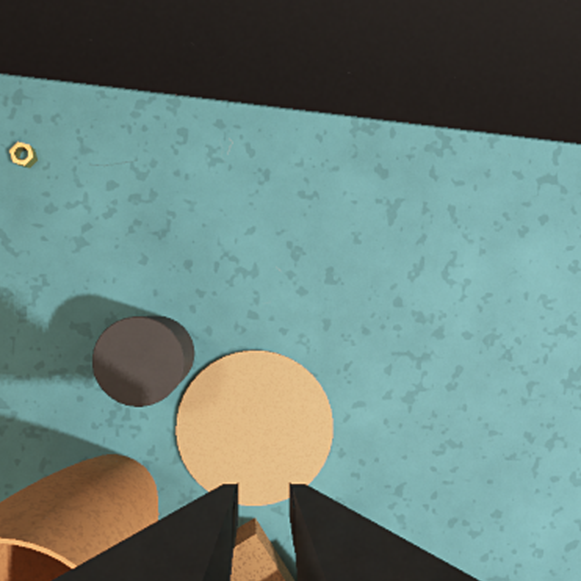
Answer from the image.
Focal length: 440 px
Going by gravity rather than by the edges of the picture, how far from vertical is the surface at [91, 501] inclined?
About 4°

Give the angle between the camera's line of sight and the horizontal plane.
About 83°

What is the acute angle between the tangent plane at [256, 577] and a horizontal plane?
About 0°

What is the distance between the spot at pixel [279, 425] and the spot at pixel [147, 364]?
About 10.1 centimetres

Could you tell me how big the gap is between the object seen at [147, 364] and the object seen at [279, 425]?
About 0.5 centimetres

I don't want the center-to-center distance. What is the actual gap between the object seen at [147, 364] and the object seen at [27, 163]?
About 11.8 centimetres

